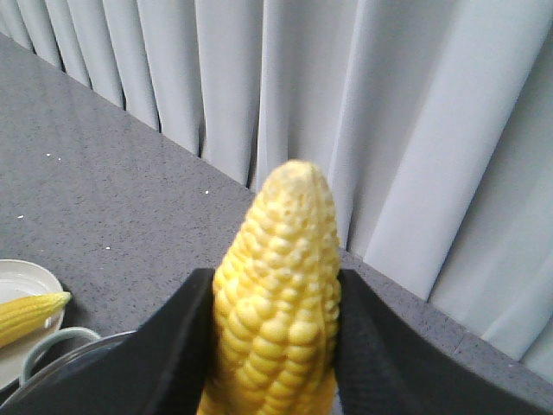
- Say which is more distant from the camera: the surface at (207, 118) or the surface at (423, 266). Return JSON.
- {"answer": "surface at (207, 118)"}
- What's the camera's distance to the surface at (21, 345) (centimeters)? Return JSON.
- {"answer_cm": 49.4}
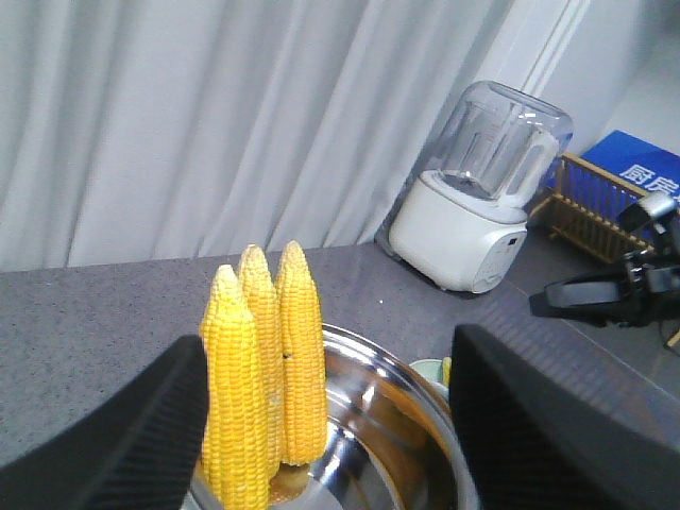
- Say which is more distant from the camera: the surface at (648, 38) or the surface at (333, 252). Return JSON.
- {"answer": "surface at (648, 38)"}
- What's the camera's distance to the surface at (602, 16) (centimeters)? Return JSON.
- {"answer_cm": 110.0}
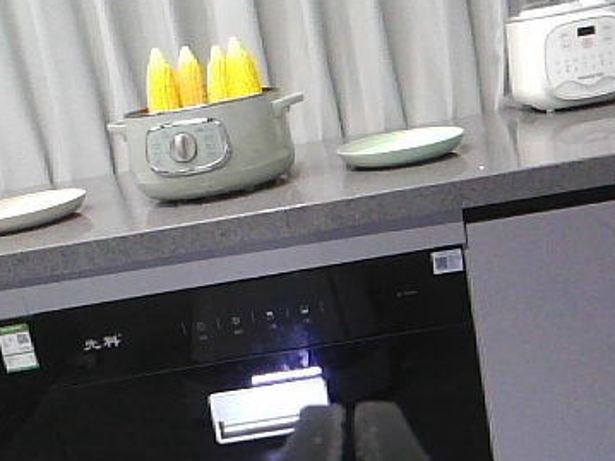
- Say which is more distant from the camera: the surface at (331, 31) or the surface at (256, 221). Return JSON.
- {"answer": "surface at (331, 31)"}
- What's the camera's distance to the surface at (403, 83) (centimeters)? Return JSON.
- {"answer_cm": 170.2}
